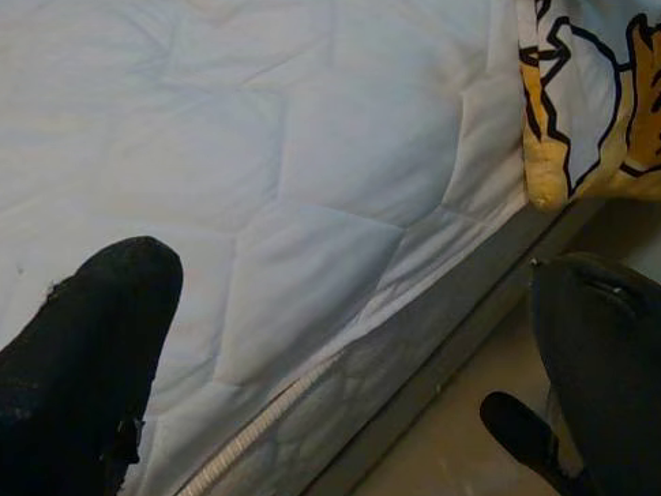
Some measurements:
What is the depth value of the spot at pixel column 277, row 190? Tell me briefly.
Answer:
Roughly 33.6cm.
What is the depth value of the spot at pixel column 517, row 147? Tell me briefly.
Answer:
Roughly 39.7cm.
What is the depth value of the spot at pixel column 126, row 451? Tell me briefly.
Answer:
Roughly 7.7cm.
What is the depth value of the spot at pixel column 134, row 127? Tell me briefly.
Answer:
Roughly 35.6cm.
